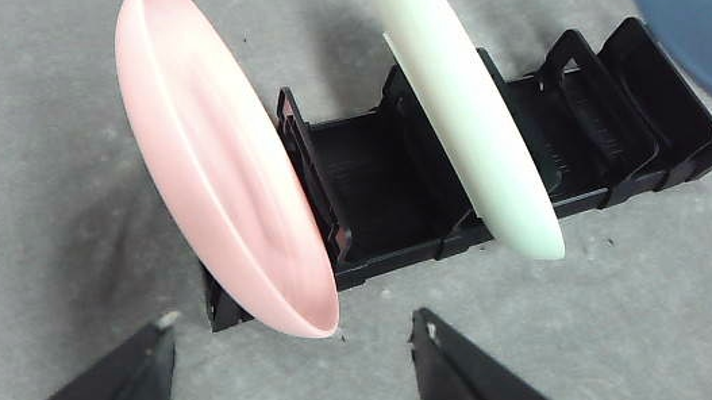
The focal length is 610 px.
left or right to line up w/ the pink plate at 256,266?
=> The answer is left.
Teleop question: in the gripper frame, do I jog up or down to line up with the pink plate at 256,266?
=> Go down.
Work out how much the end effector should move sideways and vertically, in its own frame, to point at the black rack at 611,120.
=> Go 22 cm right and 4 cm down.
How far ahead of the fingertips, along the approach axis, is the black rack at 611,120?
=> 32 cm.
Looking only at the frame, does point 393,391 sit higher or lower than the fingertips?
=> In the frame, point 393,391 appears lower than the fingertips.
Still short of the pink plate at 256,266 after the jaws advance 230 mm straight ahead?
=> nope
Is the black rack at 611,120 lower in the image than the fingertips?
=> Nope.
